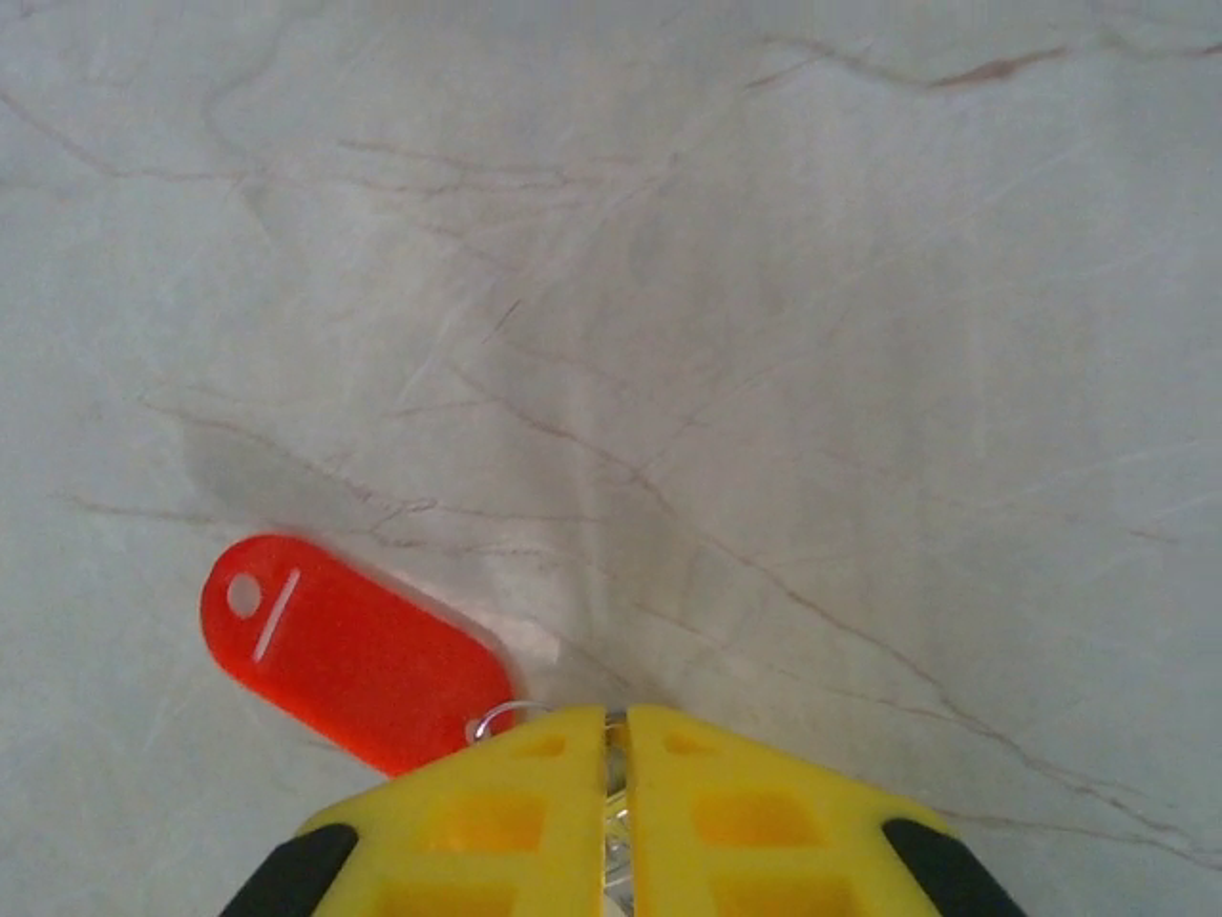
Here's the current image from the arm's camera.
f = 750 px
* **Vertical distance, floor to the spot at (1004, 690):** 0 mm.
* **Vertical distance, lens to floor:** 88 mm.
